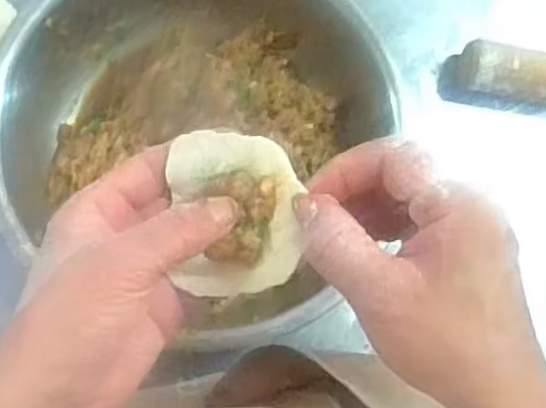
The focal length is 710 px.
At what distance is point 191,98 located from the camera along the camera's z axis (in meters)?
0.484

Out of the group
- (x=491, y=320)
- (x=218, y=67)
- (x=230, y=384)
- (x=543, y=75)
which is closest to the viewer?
(x=491, y=320)

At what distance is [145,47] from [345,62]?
151mm

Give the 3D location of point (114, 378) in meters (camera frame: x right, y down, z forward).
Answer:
(-0.063, 0.070, 0.280)

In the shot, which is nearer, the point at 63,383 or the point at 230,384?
the point at 63,383

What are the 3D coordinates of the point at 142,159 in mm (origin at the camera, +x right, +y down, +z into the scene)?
(-58, -20, 312)

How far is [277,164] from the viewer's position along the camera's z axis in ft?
1.007

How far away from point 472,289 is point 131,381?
14.2 centimetres

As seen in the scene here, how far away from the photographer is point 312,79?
1.833ft

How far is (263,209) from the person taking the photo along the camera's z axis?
300 millimetres

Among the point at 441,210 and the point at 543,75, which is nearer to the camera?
the point at 441,210

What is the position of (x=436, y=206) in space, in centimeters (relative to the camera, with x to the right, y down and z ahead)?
(5.9, 0.1, 26.2)

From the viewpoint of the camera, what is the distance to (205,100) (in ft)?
1.578

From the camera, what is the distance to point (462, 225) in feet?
0.844

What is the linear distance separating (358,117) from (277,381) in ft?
0.798

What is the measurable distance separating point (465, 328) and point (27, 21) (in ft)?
1.149

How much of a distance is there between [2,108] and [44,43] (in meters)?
0.056

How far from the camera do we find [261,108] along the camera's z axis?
0.489m

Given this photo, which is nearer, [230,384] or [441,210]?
[441,210]

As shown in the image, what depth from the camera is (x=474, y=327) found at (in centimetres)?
25.2

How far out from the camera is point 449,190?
0.262 metres

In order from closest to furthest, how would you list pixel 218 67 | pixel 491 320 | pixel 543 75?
pixel 491 320 → pixel 218 67 → pixel 543 75

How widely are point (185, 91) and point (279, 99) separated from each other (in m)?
0.065
